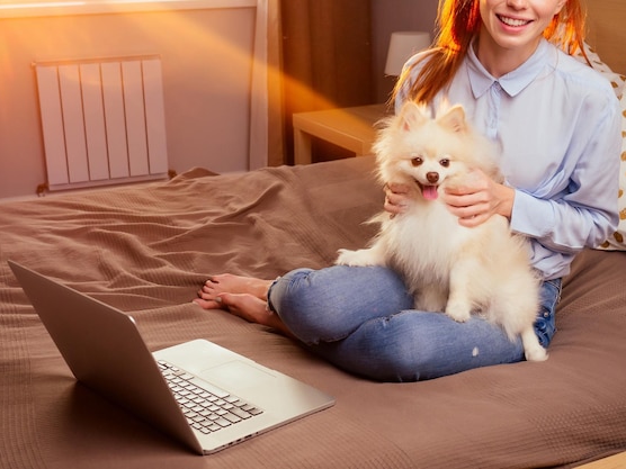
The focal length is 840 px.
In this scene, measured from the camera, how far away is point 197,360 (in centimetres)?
157

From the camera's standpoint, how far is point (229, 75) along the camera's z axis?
14.5 feet

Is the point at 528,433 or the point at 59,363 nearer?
the point at 528,433

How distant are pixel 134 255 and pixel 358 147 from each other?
1.43 metres

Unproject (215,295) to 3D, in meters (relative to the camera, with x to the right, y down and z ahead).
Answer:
(-0.22, 0.14, 1.92)

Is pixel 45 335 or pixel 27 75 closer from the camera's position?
pixel 45 335

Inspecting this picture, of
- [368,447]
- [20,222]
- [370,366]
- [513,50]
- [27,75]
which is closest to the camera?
[368,447]

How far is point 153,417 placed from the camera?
4.26ft

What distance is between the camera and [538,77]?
1.80m

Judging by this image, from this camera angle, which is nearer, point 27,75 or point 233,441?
point 233,441

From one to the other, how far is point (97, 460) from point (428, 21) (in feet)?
10.3

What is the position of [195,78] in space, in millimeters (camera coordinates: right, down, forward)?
(-611, -812, 4360)

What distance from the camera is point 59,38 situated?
4013 millimetres

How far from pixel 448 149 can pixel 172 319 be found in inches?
27.7

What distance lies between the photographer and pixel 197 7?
4.22m

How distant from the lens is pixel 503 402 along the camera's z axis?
1421 millimetres

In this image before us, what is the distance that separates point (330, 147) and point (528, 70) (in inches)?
105

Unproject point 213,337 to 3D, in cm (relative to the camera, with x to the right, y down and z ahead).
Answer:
(-21, 21, 173)

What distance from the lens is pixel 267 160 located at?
172 inches

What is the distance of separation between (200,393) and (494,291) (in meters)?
0.59

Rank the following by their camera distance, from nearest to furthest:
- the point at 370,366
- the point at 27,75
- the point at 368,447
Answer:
the point at 368,447, the point at 370,366, the point at 27,75

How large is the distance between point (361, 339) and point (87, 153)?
9.61 feet

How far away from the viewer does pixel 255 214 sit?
95.5 inches
